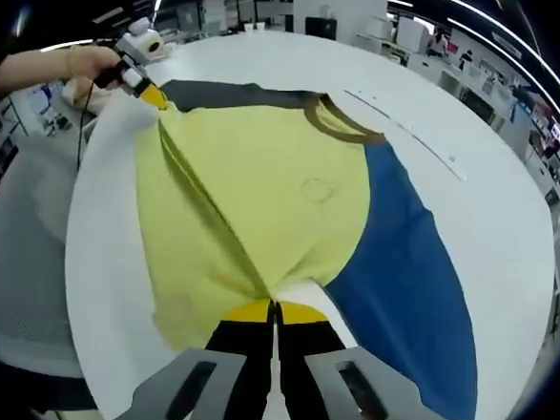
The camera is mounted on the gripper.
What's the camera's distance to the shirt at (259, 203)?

19.0 centimetres.

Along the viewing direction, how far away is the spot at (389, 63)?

59.2 centimetres.

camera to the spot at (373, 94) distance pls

35.6 centimetres.

